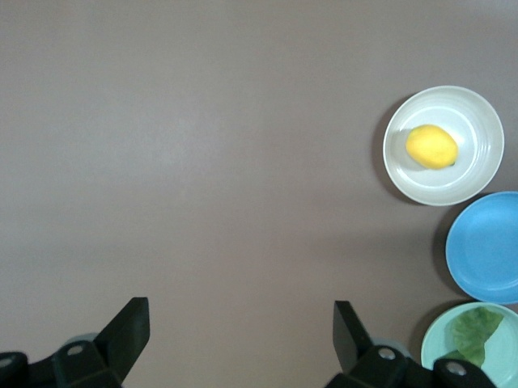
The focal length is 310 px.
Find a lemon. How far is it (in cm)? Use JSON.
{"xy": [430, 145], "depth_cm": 48.1}
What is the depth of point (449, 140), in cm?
47.8
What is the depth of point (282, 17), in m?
0.53
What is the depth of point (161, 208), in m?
0.57
